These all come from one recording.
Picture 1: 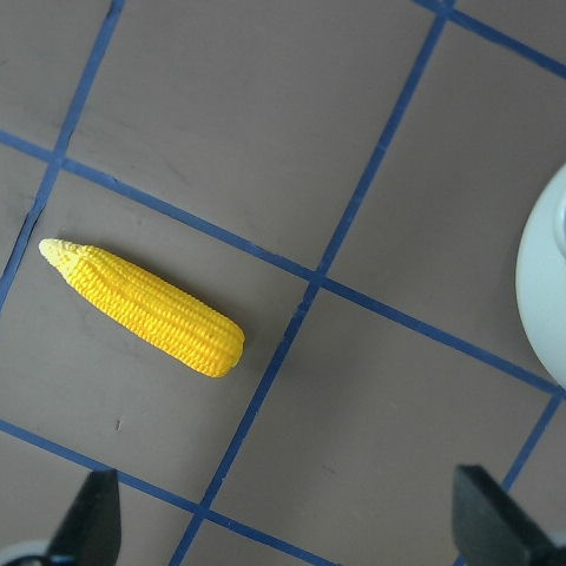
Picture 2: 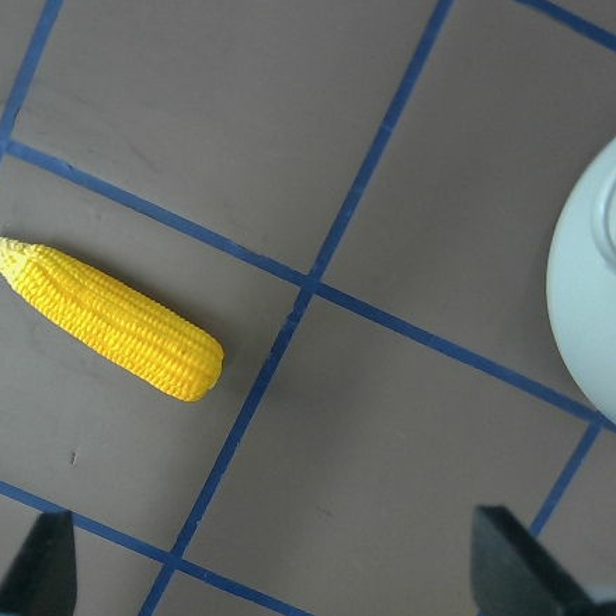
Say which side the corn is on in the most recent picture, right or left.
left
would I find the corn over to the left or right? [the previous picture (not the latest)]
left
